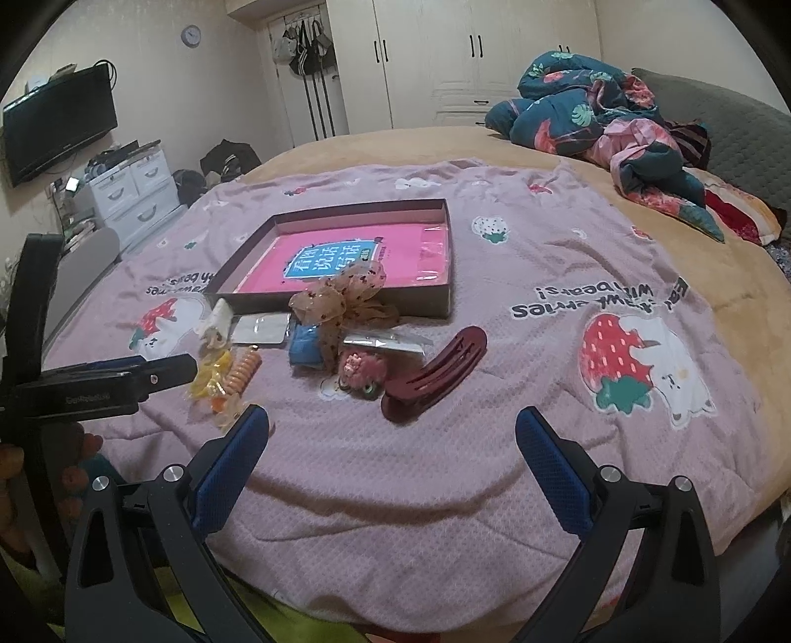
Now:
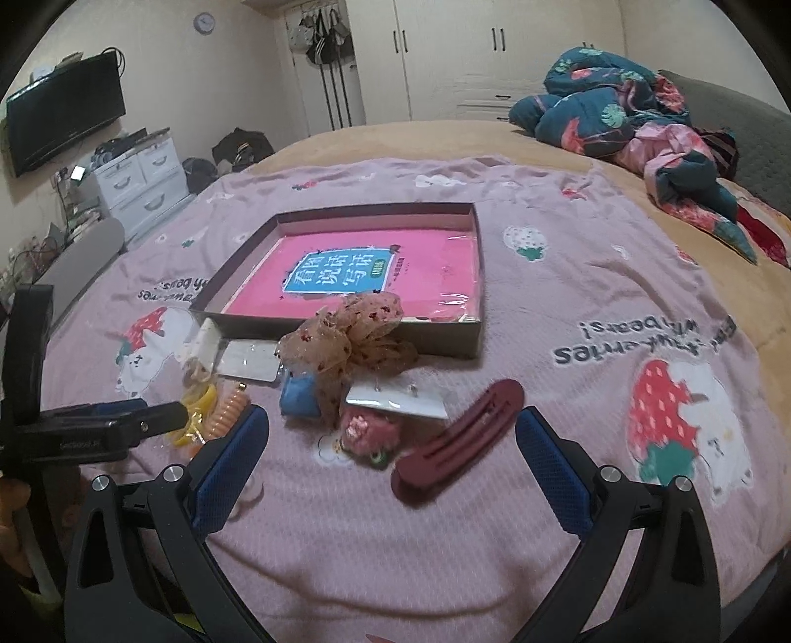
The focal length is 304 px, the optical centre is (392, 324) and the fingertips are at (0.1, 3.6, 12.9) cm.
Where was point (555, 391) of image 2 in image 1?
[514, 336]
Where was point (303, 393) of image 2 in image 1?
[307, 345]
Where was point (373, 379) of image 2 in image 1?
[363, 331]
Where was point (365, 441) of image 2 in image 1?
[359, 374]
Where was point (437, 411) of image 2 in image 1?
[416, 349]
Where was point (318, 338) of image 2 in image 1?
[320, 295]
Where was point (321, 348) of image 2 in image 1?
[323, 302]
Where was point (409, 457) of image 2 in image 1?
[395, 383]
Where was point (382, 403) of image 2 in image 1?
[372, 343]
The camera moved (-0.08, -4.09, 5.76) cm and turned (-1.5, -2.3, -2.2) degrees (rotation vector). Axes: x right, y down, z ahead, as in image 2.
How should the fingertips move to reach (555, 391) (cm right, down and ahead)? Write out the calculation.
Match in image 1: (514, 336)
Lens distortion: too large to triangulate
Estimated depth ≈ 19.8 cm
Right of the camera ≈ 12.1 cm
Down from the camera ≈ 4.9 cm
From the fingertips = (right, down, depth) − fingertips = (12.1, 4.9, 19.8) − (0.1, 3.6, 12.9) = (12.0, 1.3, 6.9) cm
Would the fingertips close on that exact spot? no
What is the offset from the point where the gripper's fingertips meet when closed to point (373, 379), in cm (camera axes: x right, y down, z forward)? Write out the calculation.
Match in image 1: (363, 331)
Lens distortion: small
Without the rotation = (363, 331) rotated by (1.5, 2.3, 2.2) degrees = (375, 322)
Shift in y = 322 − 379 = -57 px
Pixels from centre = 322 − 324 = -2 px
Depth = (focal length × move down − pixels from centre × move ahead) ÷ shift = (304 × (-4.09) − (-2) × 5.76) ÷ (-57) = (-1243.36 − (-11.52)) ÷ (-57) = -1231.84 ÷ (-57) = 21.6 cm
Right of the camera = (x − centre x) × depth ÷ focal length = (373 − 392) × 21.6 ÷ 304 = -1.4 cm
Down from the camera = (y − centre y) × depth ÷ focal length = (379 − 324) × 21.6 ÷ 304 = 3.9 cm
From the fingertips = (right, down, depth) − fingertips = (-1.4, 3.9, 21.6) − (0.1, 3.6, 12.9) = (-1.5, 0.3, 8.7) cm
Would the fingertips close on that exact spot? no
